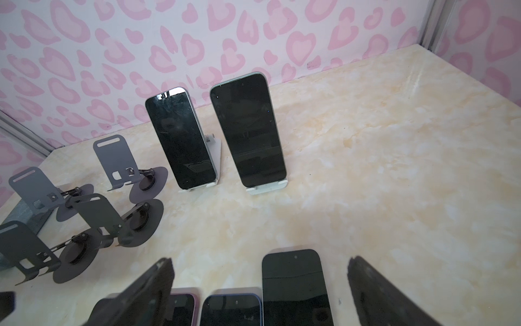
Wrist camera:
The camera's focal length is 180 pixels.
Question: From the gripper's fingertips, what is the position of the dark phone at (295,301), in millimeters? Axes: x forward, y right, z down.
Answer: [97, 39, 84]

